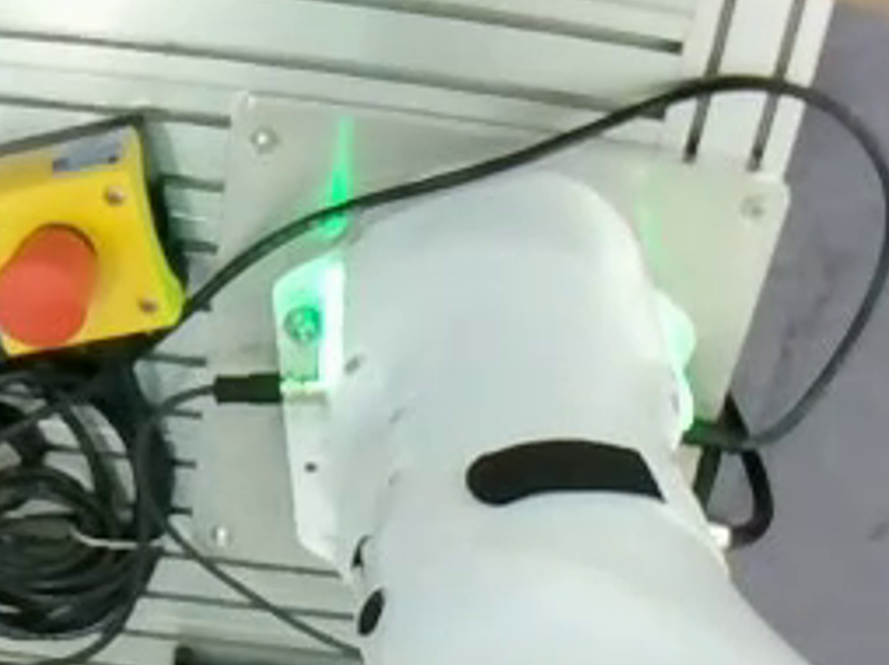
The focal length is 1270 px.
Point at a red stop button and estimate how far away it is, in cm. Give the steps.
Position in the image: (40, 295)
Endpoints: (10, 338), (86, 243)
Span in the image = sqrt((86 - 10)**2 + (338 - 243)**2) = 122 px
True span ~ 4.7 cm
Depth = focal length * true span / span in the image = 1270 * 4.7 / 122 = 48.9 cm
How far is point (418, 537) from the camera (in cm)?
37.1
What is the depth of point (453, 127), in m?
0.509
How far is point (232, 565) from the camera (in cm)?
64.1
